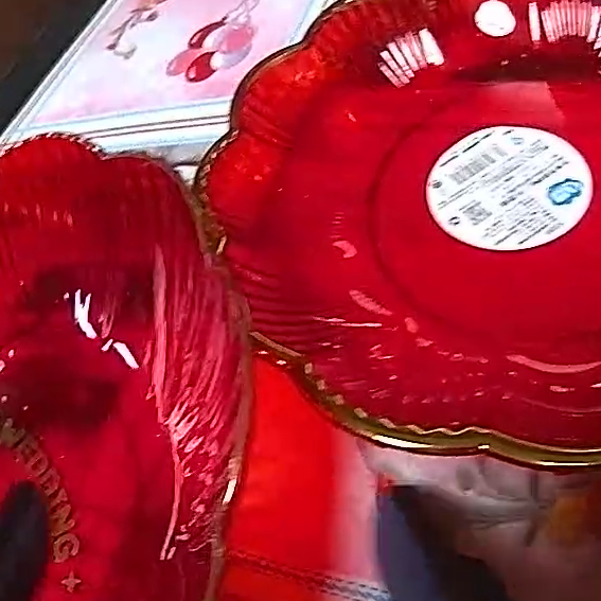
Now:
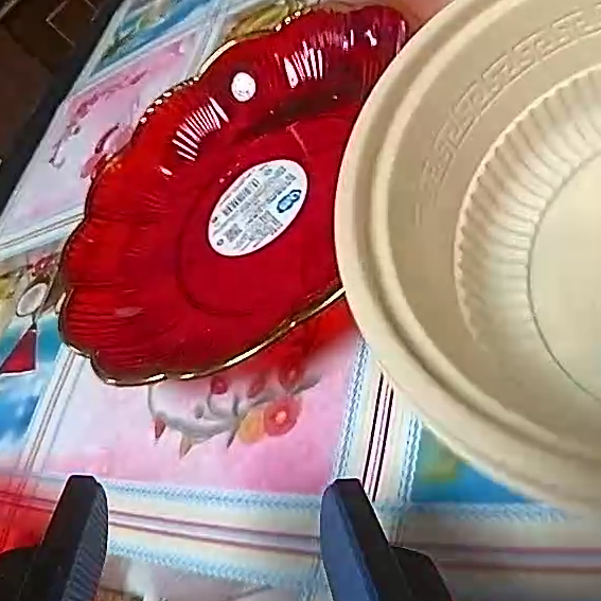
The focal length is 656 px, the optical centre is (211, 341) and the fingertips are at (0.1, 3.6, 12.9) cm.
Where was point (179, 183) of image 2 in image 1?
[376, 118]
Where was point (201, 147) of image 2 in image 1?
[417, 79]
